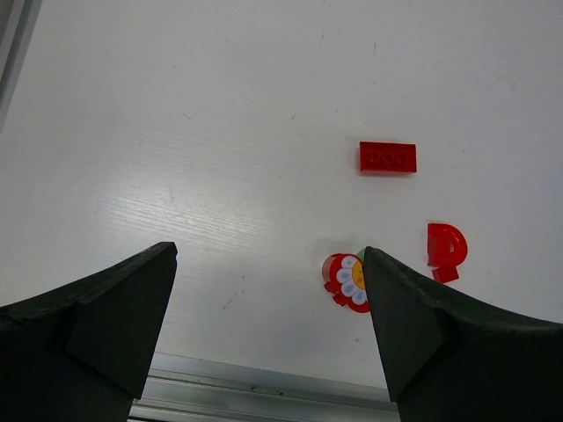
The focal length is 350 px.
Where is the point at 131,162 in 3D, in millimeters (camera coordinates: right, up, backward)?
(-156, 54, -358)

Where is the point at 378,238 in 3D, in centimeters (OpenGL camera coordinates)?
(10.7, -2.7, -38.1)

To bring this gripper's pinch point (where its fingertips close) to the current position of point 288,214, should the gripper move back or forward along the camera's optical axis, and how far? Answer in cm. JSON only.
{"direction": "forward", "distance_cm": 22.3}

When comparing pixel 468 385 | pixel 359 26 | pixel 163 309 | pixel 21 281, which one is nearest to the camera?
pixel 468 385

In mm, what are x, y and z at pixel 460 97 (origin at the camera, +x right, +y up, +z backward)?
(216, 141, -412)

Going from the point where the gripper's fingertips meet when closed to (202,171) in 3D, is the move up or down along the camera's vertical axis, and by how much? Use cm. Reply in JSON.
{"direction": "up", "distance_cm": 6.1}

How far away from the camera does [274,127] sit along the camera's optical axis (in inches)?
14.96

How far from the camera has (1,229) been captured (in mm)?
336

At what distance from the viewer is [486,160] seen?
0.408 meters

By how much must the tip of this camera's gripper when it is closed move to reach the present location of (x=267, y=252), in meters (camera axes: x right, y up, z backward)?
(-0.008, -0.024, -0.216)

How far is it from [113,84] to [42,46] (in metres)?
0.083

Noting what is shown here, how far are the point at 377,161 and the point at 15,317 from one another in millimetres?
348

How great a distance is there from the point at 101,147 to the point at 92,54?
0.339 feet

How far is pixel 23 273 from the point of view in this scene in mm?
335

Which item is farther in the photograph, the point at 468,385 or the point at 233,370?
the point at 233,370

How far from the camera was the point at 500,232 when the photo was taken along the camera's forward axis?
1.312ft

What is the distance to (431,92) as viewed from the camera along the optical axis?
408mm

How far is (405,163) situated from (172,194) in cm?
25.1

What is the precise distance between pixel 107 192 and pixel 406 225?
322 millimetres

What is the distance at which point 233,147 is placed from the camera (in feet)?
1.221

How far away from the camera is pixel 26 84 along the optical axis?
353mm

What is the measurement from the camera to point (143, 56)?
1.218ft

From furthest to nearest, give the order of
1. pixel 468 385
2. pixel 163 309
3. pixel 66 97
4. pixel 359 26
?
pixel 359 26 > pixel 66 97 > pixel 163 309 > pixel 468 385

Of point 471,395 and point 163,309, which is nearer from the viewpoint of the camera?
point 471,395

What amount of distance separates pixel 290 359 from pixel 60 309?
316mm

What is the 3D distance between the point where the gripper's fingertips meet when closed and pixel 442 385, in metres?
0.088

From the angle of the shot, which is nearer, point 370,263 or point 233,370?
point 370,263
